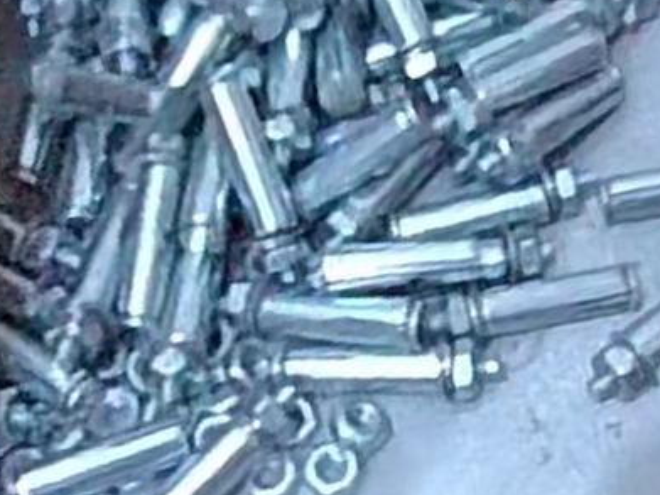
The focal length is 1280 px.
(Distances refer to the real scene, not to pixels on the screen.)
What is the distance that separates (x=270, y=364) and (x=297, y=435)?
0.020 metres

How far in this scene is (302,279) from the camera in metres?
0.329

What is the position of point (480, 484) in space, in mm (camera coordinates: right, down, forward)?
(36, 58, 310)

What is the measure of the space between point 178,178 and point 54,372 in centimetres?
5.7

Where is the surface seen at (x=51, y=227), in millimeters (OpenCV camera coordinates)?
(-71, -5, 345)

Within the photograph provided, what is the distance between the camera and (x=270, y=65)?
1.131ft

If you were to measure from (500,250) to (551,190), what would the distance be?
0.022 metres

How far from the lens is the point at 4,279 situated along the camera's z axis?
13.30 inches

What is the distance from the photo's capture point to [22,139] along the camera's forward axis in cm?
35.8

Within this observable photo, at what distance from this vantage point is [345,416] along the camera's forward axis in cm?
31.6

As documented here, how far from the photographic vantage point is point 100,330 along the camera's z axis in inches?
12.64

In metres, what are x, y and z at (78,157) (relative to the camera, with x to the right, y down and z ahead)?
(-0.066, -0.024, 0.355)

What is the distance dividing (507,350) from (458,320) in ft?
0.054

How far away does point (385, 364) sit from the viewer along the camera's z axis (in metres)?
0.318

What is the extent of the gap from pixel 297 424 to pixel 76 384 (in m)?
0.054

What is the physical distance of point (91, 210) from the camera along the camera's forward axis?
1.138 feet

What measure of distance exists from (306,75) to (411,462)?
0.344 feet

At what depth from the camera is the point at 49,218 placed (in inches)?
13.62
